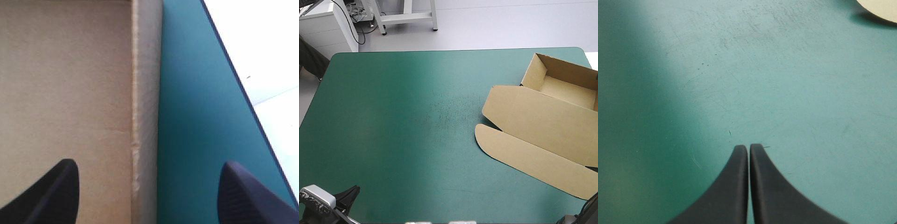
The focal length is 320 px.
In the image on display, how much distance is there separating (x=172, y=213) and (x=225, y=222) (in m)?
0.132

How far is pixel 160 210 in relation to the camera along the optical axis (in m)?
0.240

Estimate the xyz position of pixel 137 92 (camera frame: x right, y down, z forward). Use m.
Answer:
(-0.005, -0.008, 0.137)

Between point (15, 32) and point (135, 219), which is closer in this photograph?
point (135, 219)

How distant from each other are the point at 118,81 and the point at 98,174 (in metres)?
0.072

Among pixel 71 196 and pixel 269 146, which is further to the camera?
pixel 269 146

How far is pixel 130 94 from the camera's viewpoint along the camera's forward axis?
0.775 feet

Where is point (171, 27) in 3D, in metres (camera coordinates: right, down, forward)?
(0.015, -0.060, 0.225)

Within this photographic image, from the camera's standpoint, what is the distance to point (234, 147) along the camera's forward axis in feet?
0.754

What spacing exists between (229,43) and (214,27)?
1.6cm

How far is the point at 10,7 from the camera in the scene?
0.241 metres

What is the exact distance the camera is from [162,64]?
229mm

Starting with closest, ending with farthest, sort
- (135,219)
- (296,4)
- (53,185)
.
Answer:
(53,185), (135,219), (296,4)

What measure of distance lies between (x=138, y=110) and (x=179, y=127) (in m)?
0.096

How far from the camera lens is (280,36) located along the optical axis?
0.747ft

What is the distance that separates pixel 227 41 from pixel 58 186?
17.3cm

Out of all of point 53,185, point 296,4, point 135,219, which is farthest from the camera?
point 296,4

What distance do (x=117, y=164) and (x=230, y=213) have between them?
0.144 metres

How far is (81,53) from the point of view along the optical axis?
23.7 cm

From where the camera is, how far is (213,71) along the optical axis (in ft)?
0.742

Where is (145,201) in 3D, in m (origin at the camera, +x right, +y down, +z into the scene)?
(-0.002, 0.046, 0.170)

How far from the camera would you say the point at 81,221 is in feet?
0.821

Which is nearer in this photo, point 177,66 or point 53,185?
point 53,185
